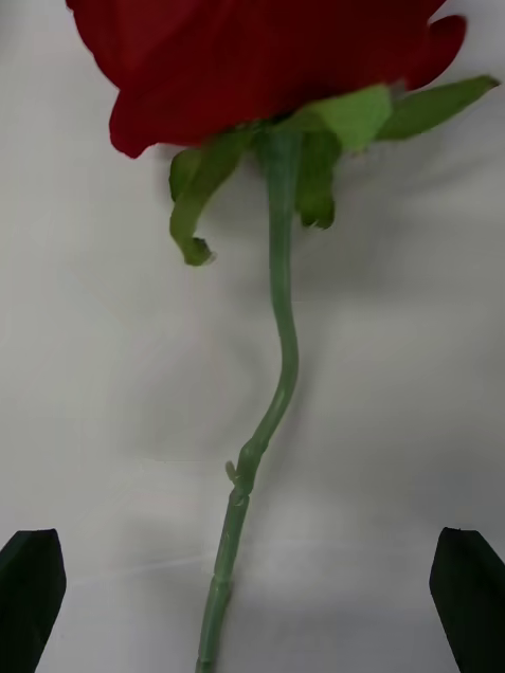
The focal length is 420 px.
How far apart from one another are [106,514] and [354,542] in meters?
0.079

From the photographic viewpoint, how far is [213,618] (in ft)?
0.427

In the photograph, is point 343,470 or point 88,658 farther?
point 88,658

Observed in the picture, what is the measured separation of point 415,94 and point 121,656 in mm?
194

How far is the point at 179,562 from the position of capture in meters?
0.132

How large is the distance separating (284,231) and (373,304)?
0.105 ft

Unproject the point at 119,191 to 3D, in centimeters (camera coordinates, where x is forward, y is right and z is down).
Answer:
(12.6, -4.1, -4.5)

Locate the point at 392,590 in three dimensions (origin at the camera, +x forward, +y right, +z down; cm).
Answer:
(11.9, 4.0, 7.3)

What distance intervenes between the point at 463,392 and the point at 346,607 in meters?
0.072

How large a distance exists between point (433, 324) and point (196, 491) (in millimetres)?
85

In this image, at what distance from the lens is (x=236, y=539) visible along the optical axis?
0.417 feet

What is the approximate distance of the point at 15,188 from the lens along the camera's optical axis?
0.438 ft

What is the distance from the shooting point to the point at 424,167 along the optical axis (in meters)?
0.109

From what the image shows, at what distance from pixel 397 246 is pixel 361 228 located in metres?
0.011

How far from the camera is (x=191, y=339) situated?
12.5 centimetres

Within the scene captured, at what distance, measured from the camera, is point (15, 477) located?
0.467 feet

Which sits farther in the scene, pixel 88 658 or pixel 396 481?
pixel 88 658

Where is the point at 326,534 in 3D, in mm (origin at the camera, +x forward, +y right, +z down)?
(121, 22, 58)

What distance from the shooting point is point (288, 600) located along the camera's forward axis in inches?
4.93

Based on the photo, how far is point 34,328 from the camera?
136mm
